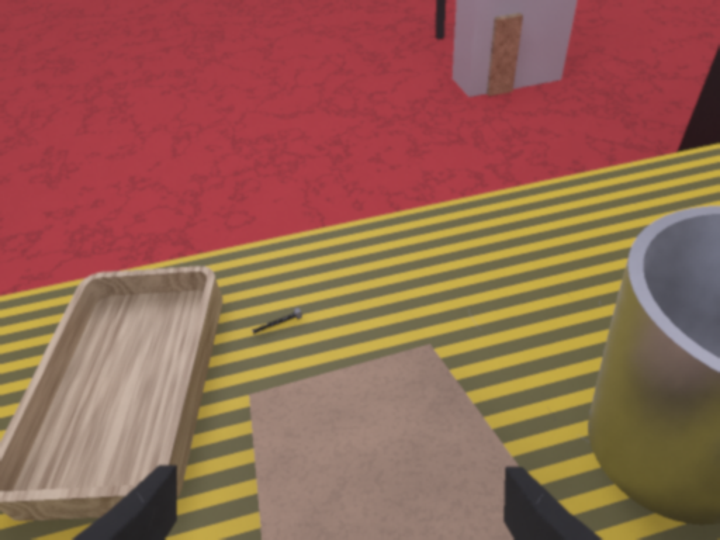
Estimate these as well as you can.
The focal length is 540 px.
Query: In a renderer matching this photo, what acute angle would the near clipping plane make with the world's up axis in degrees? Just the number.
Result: 44
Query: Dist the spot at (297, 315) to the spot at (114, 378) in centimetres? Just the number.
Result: 8.3
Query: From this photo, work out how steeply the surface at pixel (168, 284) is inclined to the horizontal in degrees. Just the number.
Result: 89
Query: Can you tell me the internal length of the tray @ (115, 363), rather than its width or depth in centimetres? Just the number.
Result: 10.4
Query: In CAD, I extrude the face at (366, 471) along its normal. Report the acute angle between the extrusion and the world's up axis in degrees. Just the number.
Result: 20
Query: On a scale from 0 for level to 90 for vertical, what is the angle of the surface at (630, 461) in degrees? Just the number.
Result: 84
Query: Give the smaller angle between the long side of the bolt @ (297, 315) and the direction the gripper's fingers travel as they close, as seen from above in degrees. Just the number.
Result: 26
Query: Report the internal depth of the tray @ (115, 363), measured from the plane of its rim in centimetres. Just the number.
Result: 1.3
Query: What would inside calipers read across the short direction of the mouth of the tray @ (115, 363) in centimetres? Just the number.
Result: 5.9
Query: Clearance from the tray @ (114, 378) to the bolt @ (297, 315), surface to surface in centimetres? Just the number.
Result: 1.7
